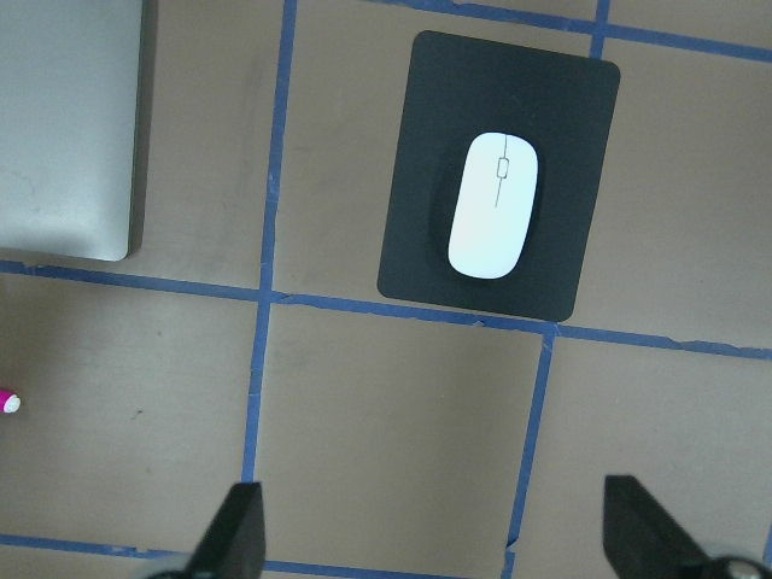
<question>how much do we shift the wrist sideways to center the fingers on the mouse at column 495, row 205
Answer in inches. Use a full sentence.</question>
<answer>Centering the tool tip on the mouse at column 495, row 205 calls for a sideways translation of 2.7 inches to the right.</answer>
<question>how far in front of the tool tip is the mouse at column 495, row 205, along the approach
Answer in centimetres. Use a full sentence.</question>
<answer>The gripper's remaining advance to be level with the mouse at column 495, row 205 is 28.3 centimetres.</answer>
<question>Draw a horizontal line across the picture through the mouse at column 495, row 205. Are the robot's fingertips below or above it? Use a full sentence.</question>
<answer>The robot's fingertips appear below the mouse at column 495, row 205 in the picture.</answer>
